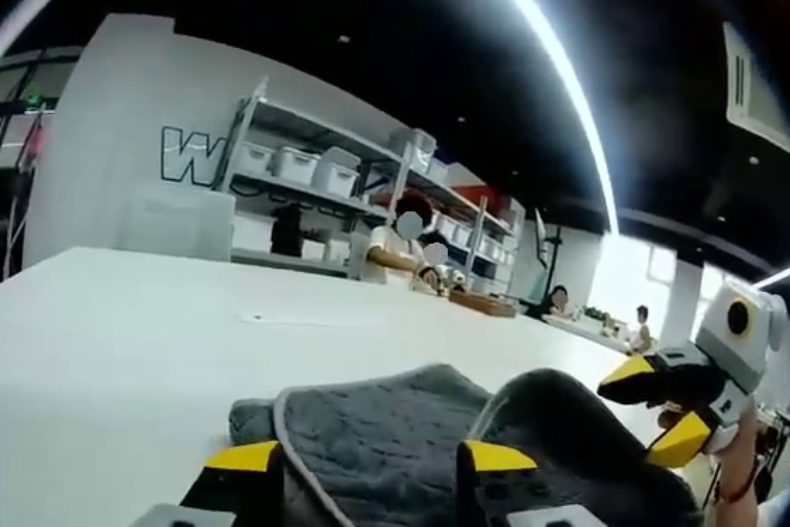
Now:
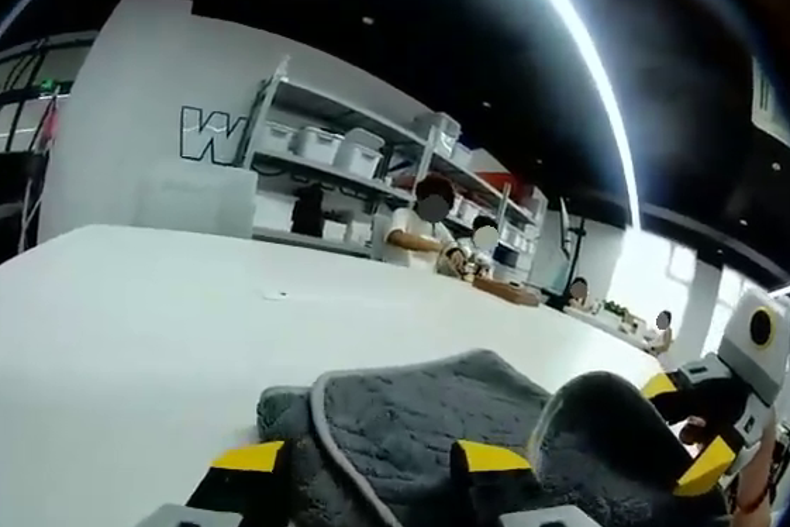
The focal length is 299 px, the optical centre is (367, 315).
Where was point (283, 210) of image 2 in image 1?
[262, 231]
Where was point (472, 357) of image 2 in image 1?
[428, 371]
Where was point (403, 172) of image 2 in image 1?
[380, 189]
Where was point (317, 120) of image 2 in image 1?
[294, 140]
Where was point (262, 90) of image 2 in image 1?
[241, 111]
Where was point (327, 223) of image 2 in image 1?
[306, 242]
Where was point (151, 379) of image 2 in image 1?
[138, 395]
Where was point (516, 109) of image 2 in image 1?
[491, 122]
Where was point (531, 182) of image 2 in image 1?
[508, 194]
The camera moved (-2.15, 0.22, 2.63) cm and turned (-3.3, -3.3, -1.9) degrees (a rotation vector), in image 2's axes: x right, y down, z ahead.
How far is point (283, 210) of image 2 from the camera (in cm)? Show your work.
Same point in image 1: (262, 231)
Lens distortion: too large to triangulate
Depth by eye ≈ 217.9 cm
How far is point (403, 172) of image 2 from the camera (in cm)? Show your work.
Same point in image 1: (380, 189)
Lens distortion: too large to triangulate
Depth by eye ≈ 287.4 cm
